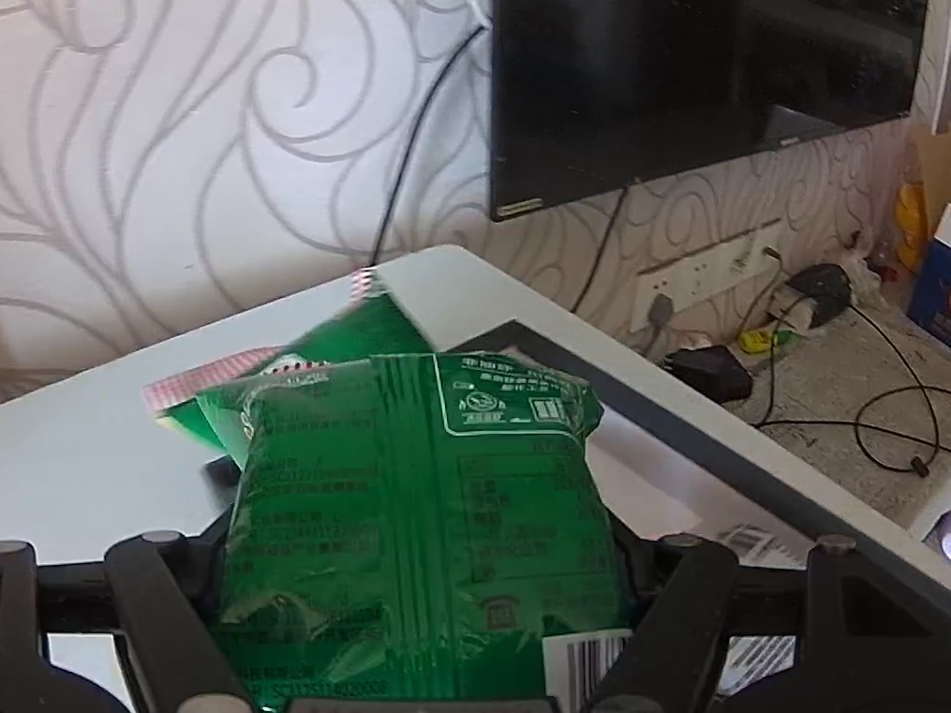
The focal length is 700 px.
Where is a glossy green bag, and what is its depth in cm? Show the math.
Pixel: (425, 504)
Opposite edges: (226, 546), (609, 514)
Apparent size = sqrt((609 - 226)**2 + (546 - 514)**2) = 384 px
Real size ~ 6.1 cm
Distance = focal length * real size / apparent size = 700 * 6.1 / 384 = 11.1 cm
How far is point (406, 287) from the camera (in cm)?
47.0
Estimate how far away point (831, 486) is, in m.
0.298
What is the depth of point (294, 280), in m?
0.588
